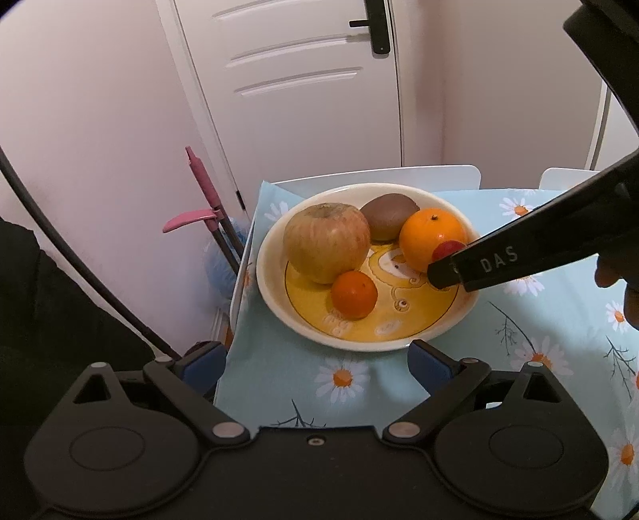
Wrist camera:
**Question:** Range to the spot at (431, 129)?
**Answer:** Approx. 108.7 cm

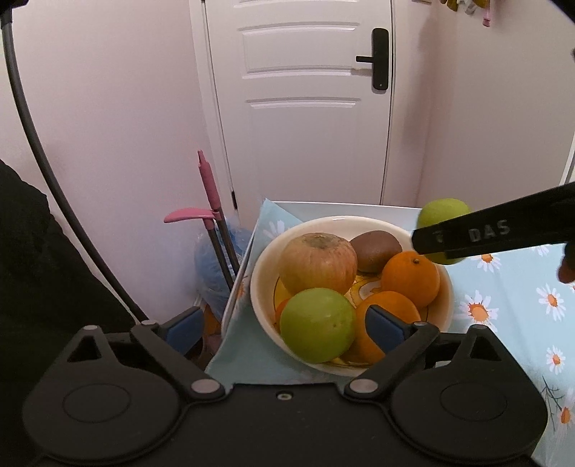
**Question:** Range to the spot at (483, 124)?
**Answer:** Approx. 57.0 cm

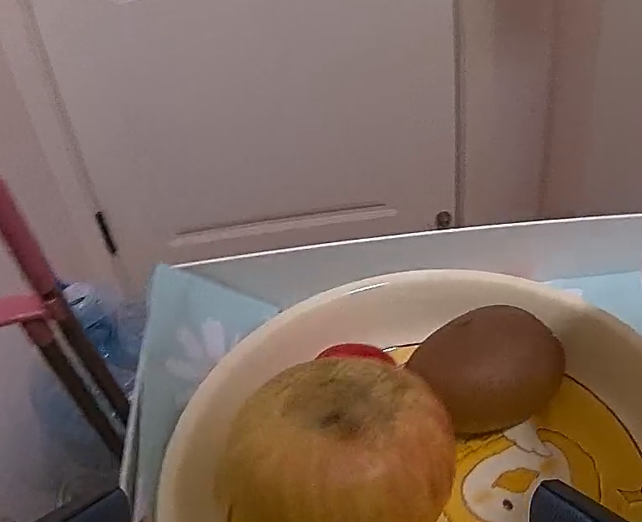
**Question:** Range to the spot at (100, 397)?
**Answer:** Approx. 51.9 cm

